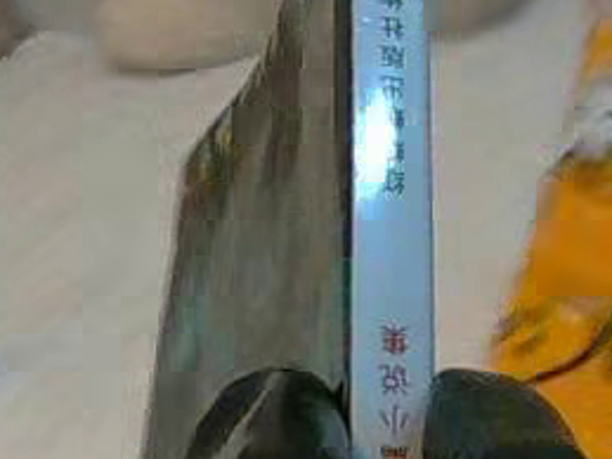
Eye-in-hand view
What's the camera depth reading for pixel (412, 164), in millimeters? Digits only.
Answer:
105
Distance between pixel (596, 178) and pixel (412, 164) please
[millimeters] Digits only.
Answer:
510
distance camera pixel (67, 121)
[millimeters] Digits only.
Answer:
950
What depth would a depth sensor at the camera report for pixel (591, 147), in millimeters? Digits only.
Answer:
630
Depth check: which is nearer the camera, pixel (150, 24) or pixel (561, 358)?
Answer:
pixel (561, 358)
